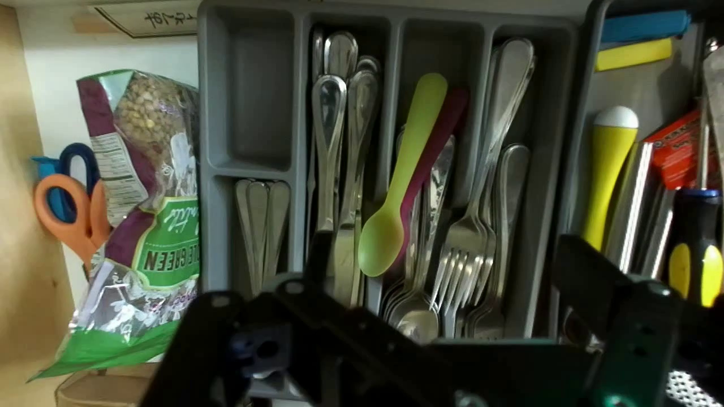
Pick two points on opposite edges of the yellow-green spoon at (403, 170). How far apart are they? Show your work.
Physical size ≈ 15.9 cm
Edges: (369, 275), (436, 73)
Apparent size = √((436 − 369)² + (275 − 73)²) = 213 px
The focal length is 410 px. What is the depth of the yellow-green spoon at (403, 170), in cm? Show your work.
Distance from the camera = focal length × physical size ÷ apparent size = 410 × 15.9 ÷ 213 = 30.6 cm
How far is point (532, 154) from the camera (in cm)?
31.5
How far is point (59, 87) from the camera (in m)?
0.34
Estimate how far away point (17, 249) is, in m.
0.33
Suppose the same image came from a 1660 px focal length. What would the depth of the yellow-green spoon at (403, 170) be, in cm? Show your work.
Distance from the camera = focal length × physical size ÷ apparent size = 1660 × 15.9 ÷ 213 = 123.9 cm
